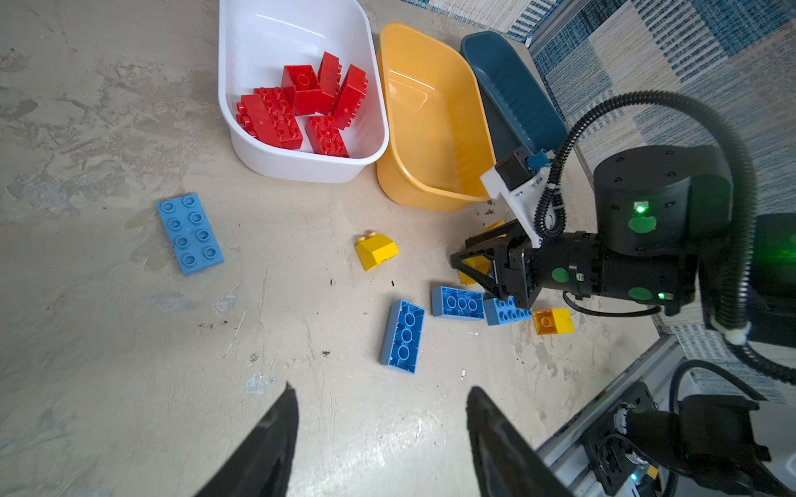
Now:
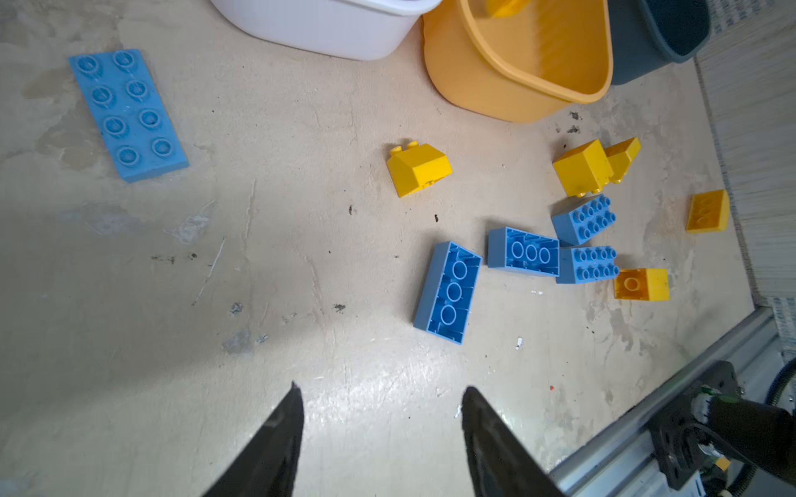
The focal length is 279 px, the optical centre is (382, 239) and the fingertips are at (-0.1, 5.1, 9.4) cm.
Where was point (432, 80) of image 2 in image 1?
[383, 189]
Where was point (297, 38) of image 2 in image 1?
[293, 177]
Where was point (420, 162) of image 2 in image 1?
[377, 247]
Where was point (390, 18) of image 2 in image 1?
[349, 166]
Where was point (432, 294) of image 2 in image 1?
[391, 338]
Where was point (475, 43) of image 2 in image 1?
[404, 175]
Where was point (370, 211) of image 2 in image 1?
[344, 282]
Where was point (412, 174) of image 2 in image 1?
[372, 256]
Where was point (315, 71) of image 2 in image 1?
[305, 192]
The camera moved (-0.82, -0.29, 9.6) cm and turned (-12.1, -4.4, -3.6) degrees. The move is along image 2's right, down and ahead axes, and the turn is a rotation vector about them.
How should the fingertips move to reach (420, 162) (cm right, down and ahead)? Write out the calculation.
Match in image 1: (377, 247)
Lens distortion: small, but non-square pixels can throw off triangulation
Depth by eye ≈ 19.7 cm
Right of the camera ≈ 2.7 cm
Down from the camera ≈ -5.1 cm
From the fingertips = (right, down, depth) - fingertips = (2.7, -5.1, 19.7) - (-0.1, 5.1, 9.4) = (2.8, -10.2, 10.3) cm
Would closing now pinch that exact spot? no
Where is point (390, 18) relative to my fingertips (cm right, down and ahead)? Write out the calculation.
Match in image 1: (349, 166)
Lens distortion: small
With the camera's turn undone = (349, 166) rotated by (12.1, 4.4, 3.6) degrees = (376, 97)
Shift in y = 97 - 18 = 79 px
Pixels from centre = 97 - 239 = -142 px
Depth = (focal length * move down - pixels from centre * move ahead) / shift = (279 * (-0.29) - (-142) * 9.6) / 79 = (-80.91 - (-1363.2)) / 79 = 1282.29 / 79 = 16.2 cm
Right of the camera ≈ 0.5 cm
Down from the camera ≈ -12.0 cm
From the fingertips = (right, down, depth) - fingertips = (0.5, -12.0, 16.2) - (-0.1, 5.1, 9.4) = (0.6, -17.1, 6.8) cm
Would closing now pinch that exact spot? no
